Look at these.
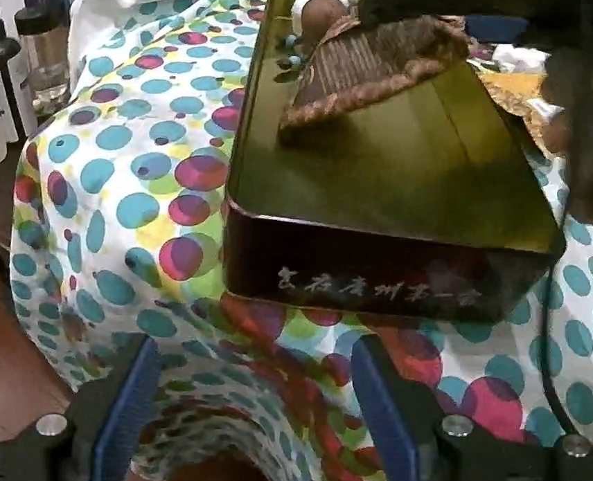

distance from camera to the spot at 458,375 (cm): 18.1
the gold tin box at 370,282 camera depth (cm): 17.5
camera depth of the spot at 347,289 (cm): 18.0
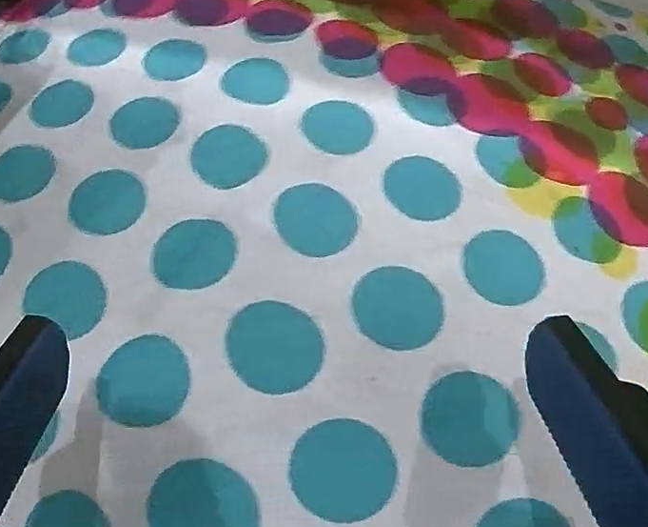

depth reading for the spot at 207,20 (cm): 21.6
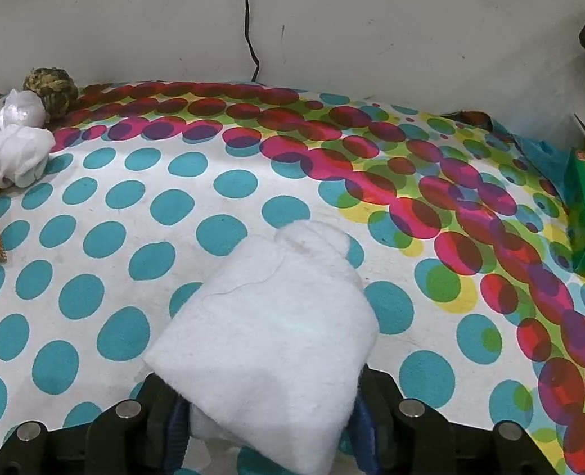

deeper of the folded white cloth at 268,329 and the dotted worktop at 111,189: dotted worktop
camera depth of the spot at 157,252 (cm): 15.4
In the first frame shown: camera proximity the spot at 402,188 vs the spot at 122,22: spot at 402,188
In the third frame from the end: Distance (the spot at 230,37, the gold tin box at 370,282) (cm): 30.0
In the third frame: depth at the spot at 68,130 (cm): 23.2
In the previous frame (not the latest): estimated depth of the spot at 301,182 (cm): 17.3
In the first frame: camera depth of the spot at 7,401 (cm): 64.4
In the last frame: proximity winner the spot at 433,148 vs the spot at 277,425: spot at 277,425
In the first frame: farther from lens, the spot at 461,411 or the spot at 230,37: spot at 230,37
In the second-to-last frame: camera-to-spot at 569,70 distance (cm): 20.9
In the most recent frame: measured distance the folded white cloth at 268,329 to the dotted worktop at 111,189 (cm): 15.1
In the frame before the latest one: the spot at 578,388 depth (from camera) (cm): 9.2
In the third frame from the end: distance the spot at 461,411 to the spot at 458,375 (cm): 1.8
